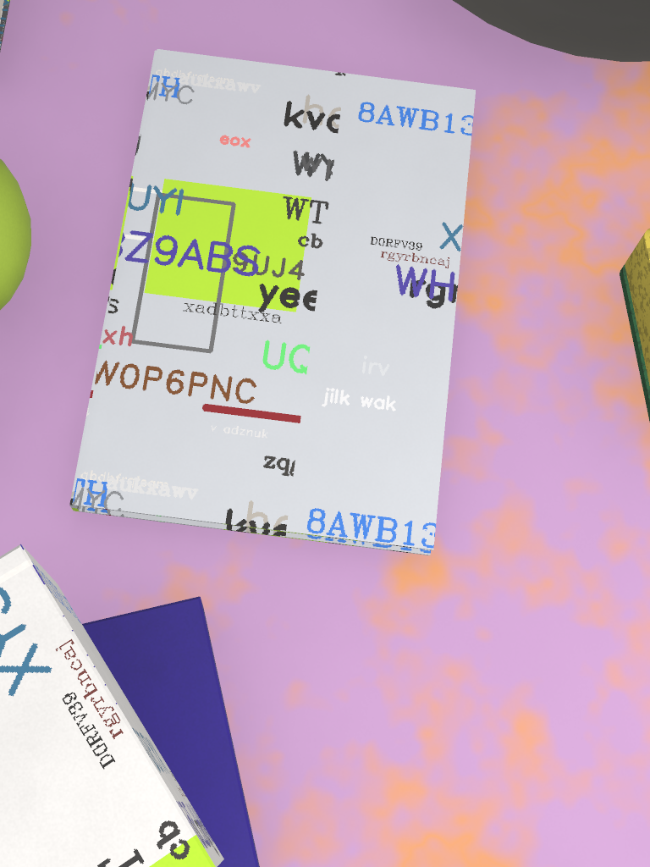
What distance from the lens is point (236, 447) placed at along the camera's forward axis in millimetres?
398

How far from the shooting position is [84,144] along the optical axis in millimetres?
439

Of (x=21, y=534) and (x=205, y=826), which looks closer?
(x=205, y=826)

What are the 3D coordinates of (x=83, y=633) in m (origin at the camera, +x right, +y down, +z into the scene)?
(-0.069, 0.057, 0.344)

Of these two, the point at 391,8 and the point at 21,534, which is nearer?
the point at 21,534

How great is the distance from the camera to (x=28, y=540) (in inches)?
15.54

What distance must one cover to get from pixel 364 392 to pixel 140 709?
12.6cm

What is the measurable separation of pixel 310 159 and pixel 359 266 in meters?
0.04

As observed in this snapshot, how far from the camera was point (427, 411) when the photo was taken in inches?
15.93

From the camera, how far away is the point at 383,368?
1.340 ft

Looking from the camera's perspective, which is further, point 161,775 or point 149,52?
point 149,52

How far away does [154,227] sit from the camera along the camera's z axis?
1.379ft

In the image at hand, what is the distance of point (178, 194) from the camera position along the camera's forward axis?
1.393 feet

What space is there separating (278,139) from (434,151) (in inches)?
2.20

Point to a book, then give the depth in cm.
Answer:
[282,306], 41.4 cm

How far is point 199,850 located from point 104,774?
0.097 ft

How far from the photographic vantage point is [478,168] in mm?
443

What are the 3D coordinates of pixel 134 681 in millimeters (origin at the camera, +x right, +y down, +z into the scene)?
(-57, 74, 363)
